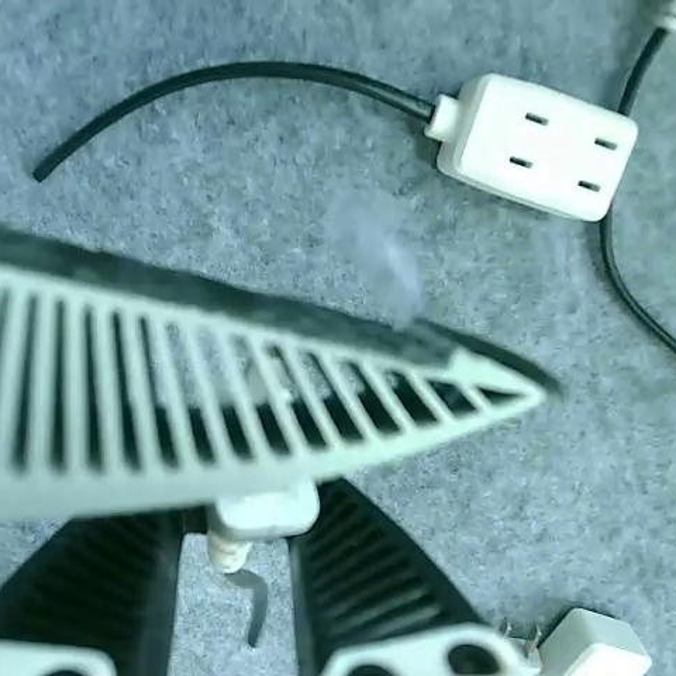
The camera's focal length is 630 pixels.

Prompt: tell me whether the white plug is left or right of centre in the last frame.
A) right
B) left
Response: A)

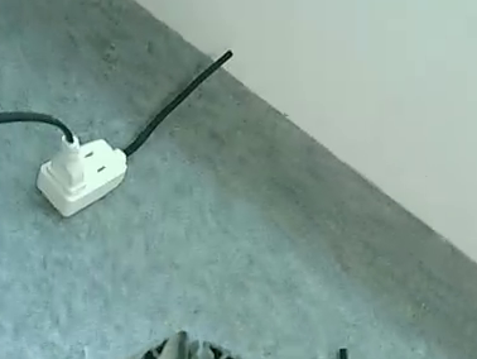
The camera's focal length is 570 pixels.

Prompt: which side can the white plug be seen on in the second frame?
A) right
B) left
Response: B)

